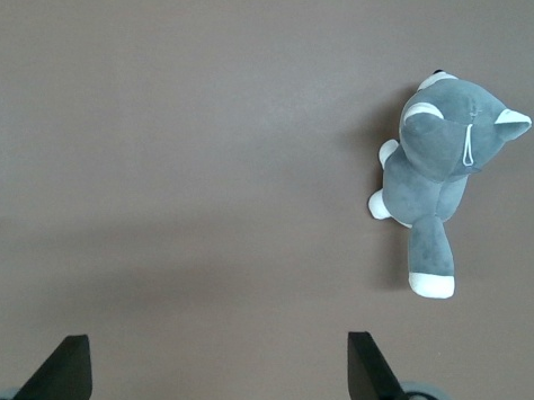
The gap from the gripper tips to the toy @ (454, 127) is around 0.403 metres.
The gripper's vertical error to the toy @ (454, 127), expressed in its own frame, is 0.081 metres up.
